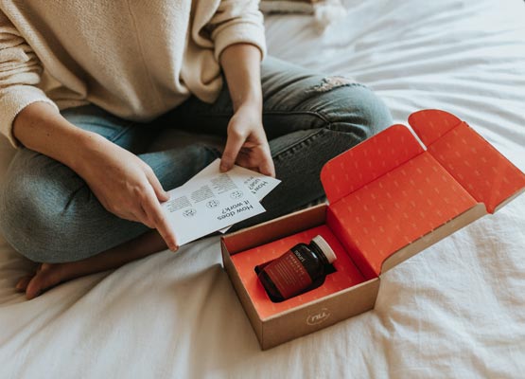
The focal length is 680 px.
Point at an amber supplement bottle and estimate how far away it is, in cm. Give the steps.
Location: (296, 269)
Edges: (266, 290), (330, 247)
Span in the image = sqrt((330 - 266)^2 + (290 - 247)^2) = 77 px
Real span: about 10.0 cm
Depth = focal length * real span / span in the image = 680 * 10.0 / 77 = 88.3 cm
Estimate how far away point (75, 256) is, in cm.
94.9
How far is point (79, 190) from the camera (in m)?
0.953
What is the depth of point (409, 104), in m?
1.116
